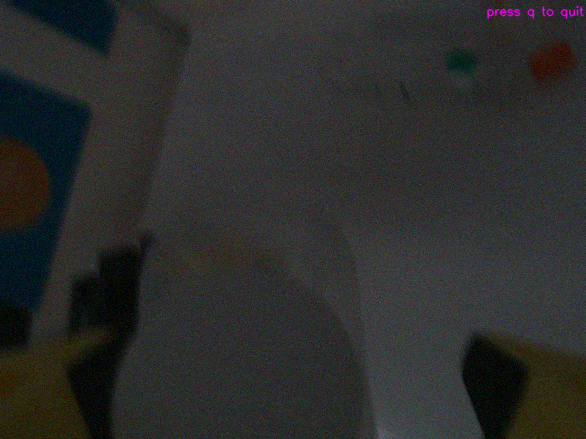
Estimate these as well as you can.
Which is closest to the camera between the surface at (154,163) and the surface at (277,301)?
surface at (277,301)

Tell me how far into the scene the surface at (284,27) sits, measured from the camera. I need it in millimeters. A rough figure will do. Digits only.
582

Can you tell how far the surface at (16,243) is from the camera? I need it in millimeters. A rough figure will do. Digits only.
639

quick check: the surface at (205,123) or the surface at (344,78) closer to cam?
surface at (344,78)

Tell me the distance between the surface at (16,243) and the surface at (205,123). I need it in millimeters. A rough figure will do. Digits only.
404

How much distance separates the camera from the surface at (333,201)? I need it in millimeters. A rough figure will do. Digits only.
457

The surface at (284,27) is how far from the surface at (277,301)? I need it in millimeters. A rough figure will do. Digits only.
609

